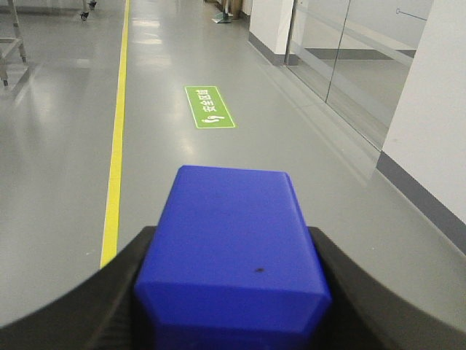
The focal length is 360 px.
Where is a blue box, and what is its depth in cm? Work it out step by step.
Location: (230, 278)
Edge pixels: (145, 257), (317, 257)
Size in the image = 317 − 145 = 172 px
Physical size ≈ 4.5 cm
Distance from the camera = focal length × physical size ÷ size in the image = 360 × 4.5 ÷ 172 = 9.4 cm
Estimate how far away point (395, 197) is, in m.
1.86
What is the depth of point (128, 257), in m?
0.10
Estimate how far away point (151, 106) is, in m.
2.52
